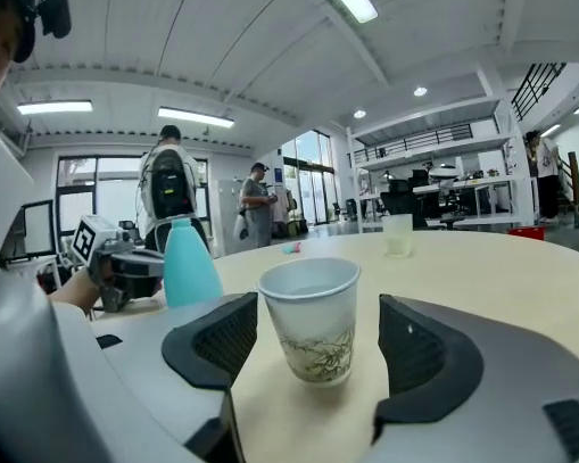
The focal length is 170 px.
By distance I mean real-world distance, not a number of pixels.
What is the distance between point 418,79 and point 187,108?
3.74m

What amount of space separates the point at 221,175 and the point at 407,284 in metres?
4.73

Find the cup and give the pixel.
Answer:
(308, 305)

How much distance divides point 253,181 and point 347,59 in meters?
2.21

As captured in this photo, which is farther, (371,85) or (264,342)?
(371,85)

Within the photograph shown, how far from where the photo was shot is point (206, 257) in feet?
0.73

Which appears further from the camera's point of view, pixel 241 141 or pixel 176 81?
pixel 241 141

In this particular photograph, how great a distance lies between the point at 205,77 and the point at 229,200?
2.47 m

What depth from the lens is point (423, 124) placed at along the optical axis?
4.970ft

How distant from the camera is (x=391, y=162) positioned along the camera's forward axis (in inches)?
71.41

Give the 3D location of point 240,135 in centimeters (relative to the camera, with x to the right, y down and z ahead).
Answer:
(-123.0, -226.4, 374.2)

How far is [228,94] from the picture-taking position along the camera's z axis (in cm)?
218.4

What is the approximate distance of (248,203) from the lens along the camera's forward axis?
234.6 cm

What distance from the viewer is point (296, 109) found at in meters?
2.83

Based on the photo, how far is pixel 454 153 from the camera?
1.39 meters

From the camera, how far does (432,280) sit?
0.21 m

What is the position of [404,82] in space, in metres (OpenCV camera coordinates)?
(1.639, -2.186, 1.629)

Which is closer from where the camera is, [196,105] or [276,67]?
[276,67]
